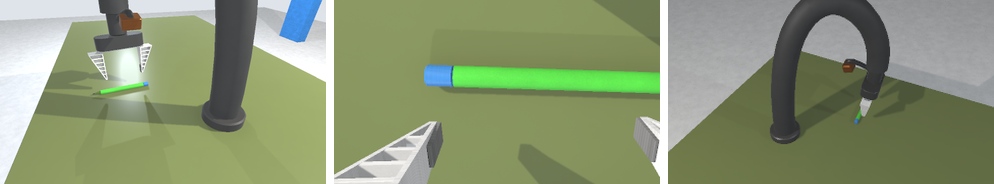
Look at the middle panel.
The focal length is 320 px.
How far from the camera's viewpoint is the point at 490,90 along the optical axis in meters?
0.17

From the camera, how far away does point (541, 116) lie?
0.17 meters

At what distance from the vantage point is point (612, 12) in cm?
15.8

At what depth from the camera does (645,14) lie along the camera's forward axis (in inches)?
6.19

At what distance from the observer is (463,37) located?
6.53 inches

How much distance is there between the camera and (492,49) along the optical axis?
167 millimetres

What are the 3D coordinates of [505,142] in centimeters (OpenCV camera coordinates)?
(0.5, 2.9, 18.1)

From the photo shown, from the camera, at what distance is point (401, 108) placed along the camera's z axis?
178 millimetres

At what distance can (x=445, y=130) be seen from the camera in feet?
0.59

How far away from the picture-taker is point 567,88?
160 mm
